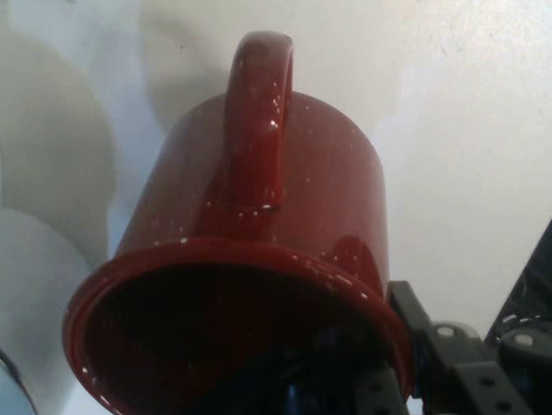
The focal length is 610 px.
Q1. Looking at this photo, what's the depth of pixel <413, 280>? Answer in millimetres. Return JSON.
A1. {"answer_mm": 293}

Q2. Judging from the image, how far is pixel <413, 280> from pixel <174, 343>? Answer in millimetres. Return JSON.
A2. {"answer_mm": 135}

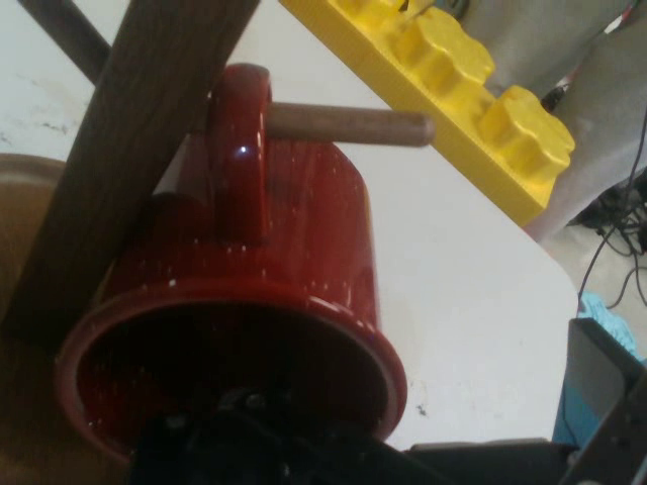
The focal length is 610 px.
Q3. Looking at this photo, what's the depth of the low peg located at <344, 123>? Answer in millimetres. Return JSON.
A3. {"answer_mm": 157}

Q4. Judging from the image, how far is pixel <535, 286> from the low peg located at <344, 123>? Answer in millimetres. Return JSON.
A4. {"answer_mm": 357}

